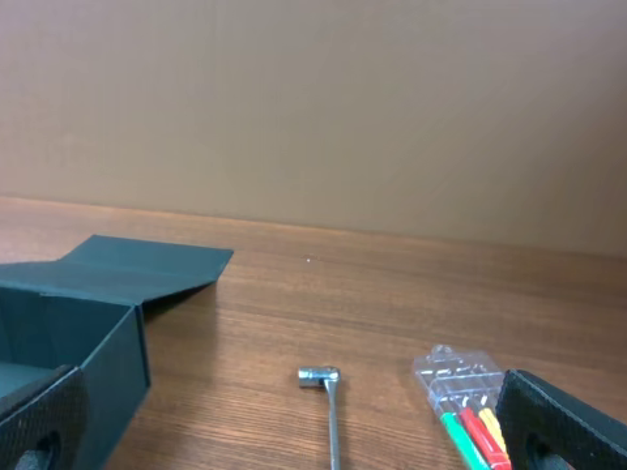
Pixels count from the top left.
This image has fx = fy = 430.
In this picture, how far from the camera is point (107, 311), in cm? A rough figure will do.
30 centimeters.
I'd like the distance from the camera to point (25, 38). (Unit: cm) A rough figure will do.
57 centimeters.
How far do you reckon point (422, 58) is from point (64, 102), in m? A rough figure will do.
0.51 meters.
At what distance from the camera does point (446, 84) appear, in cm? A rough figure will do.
54 centimeters.
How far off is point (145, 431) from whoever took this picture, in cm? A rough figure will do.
30 centimeters.
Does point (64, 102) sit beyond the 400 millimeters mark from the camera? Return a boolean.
True
